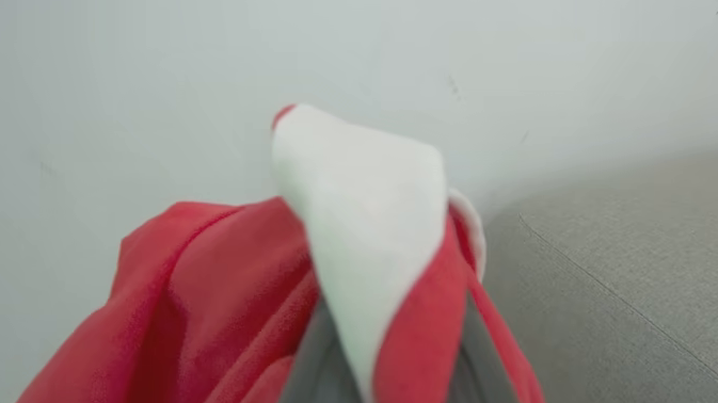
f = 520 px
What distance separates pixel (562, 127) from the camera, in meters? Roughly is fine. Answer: It's 0.78 m away.
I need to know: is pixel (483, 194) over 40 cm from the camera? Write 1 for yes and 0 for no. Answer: 1
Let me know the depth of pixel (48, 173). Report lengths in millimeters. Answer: I'd say 472 mm.
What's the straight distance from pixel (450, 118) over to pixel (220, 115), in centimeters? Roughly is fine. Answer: ~30 cm
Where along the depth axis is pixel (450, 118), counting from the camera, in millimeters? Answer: Roughly 669 mm from the viewpoint.
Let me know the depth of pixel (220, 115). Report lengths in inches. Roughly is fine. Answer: 20 in.
